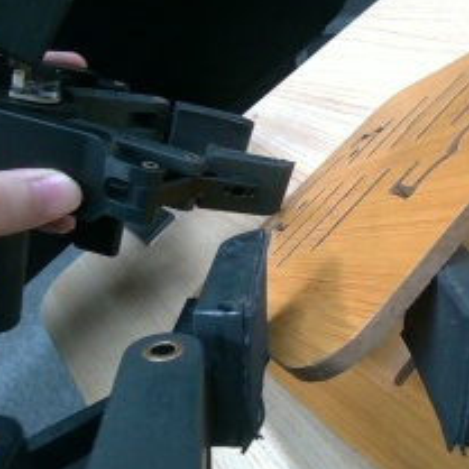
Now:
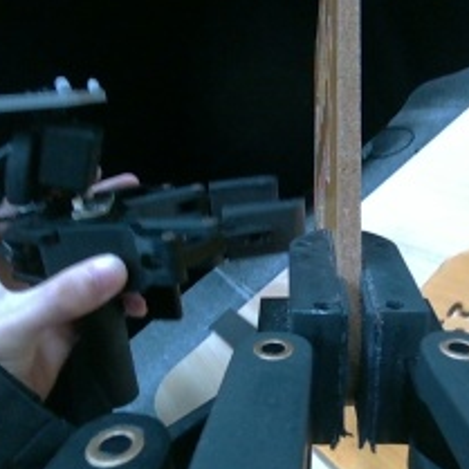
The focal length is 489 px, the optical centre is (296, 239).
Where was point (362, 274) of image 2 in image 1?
moved
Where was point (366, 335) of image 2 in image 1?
on the gripper
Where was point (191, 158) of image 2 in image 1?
[104, 54]
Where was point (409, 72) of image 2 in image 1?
out of view
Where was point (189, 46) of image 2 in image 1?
out of view
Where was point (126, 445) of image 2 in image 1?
on the gripper
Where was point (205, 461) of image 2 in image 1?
on the gripper
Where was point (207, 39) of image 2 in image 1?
out of view
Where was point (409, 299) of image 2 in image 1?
on the gripper
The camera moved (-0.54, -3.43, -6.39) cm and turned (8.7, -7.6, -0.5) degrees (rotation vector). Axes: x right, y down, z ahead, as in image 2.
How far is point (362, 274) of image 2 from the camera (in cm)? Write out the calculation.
In image 1: it moved, so can't triangulate
Depth by eye ≈ 9.2 cm
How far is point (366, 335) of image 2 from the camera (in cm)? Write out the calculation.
In image 1: it moves with the camera, so can't triangulate
Depth by eye ≈ 8.1 cm
